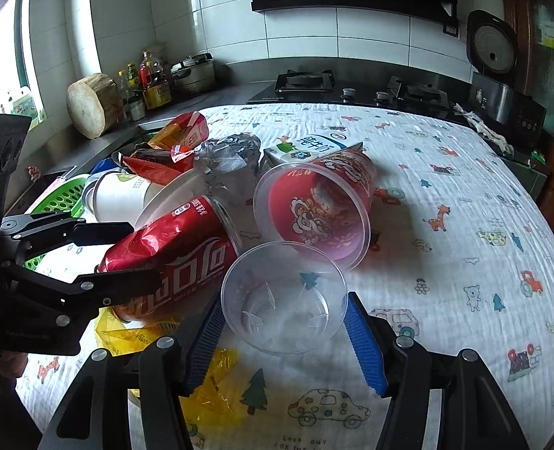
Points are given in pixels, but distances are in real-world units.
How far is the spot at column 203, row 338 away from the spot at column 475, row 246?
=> Looks like 25.9 centimeters.
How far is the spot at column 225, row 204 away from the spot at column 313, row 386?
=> Looks like 18.7 centimeters.
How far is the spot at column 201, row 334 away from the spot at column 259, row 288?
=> Looks like 5.5 centimeters.
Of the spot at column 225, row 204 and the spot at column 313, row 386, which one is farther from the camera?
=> I think the spot at column 225, row 204.
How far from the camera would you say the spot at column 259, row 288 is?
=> Around 13.2 centimeters.
